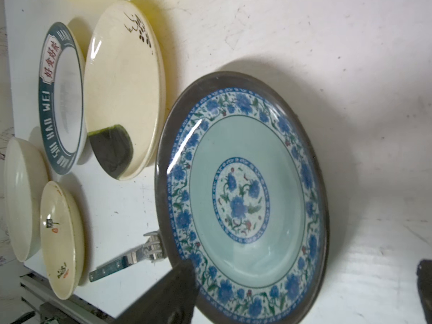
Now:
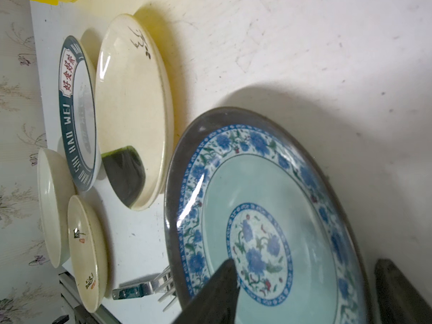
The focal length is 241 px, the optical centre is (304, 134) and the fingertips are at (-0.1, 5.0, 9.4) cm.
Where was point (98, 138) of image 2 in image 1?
[85, 118]
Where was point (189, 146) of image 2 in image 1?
[181, 111]
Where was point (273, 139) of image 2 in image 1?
[256, 97]
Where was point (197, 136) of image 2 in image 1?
[189, 102]
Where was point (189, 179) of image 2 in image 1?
[179, 143]
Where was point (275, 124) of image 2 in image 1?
[259, 81]
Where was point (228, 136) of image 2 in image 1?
[217, 101]
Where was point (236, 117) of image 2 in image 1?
[225, 81]
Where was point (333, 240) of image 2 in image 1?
[303, 172]
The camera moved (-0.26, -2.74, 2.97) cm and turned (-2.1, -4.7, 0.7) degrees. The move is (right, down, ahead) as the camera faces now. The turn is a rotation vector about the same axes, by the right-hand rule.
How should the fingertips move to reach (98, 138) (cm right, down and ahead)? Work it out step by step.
In image 1: (85, 118)
Lens distortion: small
With the camera's turn undone = (85, 118) rotated by (2.1, 4.7, -0.7) degrees = (118, 113)
Shift in y = 113 - 138 = -25 px
Pixels from centre = 113 - 134 = -21 px
Depth = (focal length * move down - pixels from centre * move ahead) / shift = (241 * (-2.74) - (-21) * 2.97) / (-25) = (-660.34 - (-62.37)) / (-25) = -597.97 / (-25) = 23.9 cm
Right of the camera = (x - centre x) * depth / focal length = (98 - 304) * 23.9 / 241 = -20.4 cm
Down from the camera = (y - centre y) * depth / focal length = (138 - 134) * 23.9 / 241 = 0.4 cm
From the fingertips = (right, down, depth) - fingertips = (-20.4, 0.4, 23.9) - (-0.1, 5.0, 9.4) = (-20.3, -4.6, 14.5) cm
Is that point where the fingertips would close? no
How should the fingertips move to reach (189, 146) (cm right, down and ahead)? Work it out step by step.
In image 1: (181, 111)
Lens distortion: small, but non-square pixels can throw off triangulation
Depth ≈ 14.9 cm
Right of the camera = (x - centre x) * depth / focal length = (189 - 304) * 14.9 / 241 = -7.1 cm
Down from the camera = (y - centre y) * depth / focal length = (146 - 134) * 14.9 / 241 = 0.7 cm
From the fingertips = (right, down, depth) - fingertips = (-7.1, 0.7, 14.9) - (-0.1, 5.0, 9.4) = (-7.0, -4.3, 5.5) cm
Is that point where the fingertips would close? no
